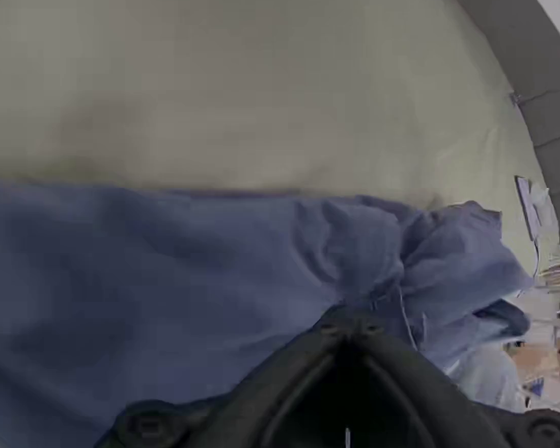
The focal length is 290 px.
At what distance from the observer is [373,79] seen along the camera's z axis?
0.25 m

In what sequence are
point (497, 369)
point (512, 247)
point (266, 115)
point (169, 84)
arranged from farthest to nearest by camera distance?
point (512, 247), point (497, 369), point (266, 115), point (169, 84)

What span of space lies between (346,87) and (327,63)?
0.089ft

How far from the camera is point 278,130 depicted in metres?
0.18

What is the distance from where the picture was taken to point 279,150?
0.575 ft

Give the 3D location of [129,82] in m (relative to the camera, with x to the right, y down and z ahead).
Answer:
(-0.083, -0.069, 0.129)

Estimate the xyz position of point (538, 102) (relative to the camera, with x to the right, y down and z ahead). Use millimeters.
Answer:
(797, -376, 589)

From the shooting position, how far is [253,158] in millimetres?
164

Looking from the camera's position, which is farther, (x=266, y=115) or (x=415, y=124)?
(x=415, y=124)

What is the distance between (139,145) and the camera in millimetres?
131

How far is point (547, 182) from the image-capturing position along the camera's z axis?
0.61m

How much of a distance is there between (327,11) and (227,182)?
213mm

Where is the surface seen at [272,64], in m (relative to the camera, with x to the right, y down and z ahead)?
(-0.010, -0.110, 0.182)

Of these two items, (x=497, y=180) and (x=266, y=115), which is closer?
(x=266, y=115)

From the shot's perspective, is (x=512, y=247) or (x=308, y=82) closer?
(x=308, y=82)

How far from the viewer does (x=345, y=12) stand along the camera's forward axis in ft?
0.82

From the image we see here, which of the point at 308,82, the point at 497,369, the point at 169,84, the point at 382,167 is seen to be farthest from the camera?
the point at 497,369

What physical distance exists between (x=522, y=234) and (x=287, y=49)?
1.919 feet

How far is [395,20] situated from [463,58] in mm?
298

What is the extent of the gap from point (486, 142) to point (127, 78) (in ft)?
1.79

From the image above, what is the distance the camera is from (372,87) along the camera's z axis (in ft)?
0.80

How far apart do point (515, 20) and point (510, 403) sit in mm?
1147

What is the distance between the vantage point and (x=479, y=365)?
282 millimetres
